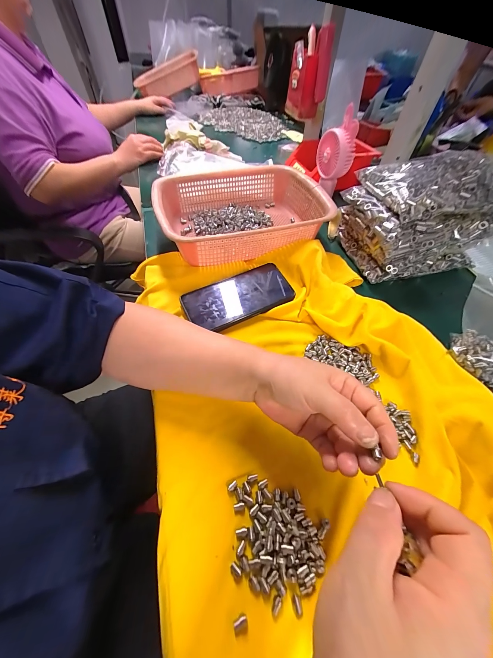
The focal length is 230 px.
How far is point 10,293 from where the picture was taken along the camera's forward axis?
0.179 meters

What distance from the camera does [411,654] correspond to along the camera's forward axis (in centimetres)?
9.1

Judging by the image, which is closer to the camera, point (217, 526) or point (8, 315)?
point (8, 315)

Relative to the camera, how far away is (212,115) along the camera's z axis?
3.156 feet

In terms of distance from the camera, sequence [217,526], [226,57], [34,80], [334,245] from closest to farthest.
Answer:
[217,526], [334,245], [34,80], [226,57]

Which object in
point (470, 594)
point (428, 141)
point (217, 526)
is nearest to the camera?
point (470, 594)

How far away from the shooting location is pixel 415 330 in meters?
0.322

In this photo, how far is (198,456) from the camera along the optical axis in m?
0.241

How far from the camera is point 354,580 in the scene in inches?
4.32

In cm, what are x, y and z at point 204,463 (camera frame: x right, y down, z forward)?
(-4.3, 13.9, 23.8)

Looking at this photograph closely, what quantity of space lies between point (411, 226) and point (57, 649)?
53.0cm

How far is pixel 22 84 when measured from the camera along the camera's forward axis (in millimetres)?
539

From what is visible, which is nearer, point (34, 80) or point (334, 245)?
point (334, 245)

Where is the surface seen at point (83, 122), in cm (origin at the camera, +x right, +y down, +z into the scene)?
(-47.8, -60.2, 69.1)

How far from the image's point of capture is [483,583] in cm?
10.1

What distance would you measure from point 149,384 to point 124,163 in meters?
0.680

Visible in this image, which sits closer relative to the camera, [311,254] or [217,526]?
[217,526]

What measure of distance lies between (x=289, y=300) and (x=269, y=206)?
28.5 cm

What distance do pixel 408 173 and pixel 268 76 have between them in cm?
112.1

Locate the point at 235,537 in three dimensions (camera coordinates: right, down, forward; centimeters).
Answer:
(-1.0, 18.5, 20.5)

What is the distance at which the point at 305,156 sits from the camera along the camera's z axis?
59.2cm

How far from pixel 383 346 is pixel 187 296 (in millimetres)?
274

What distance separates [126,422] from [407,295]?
552mm
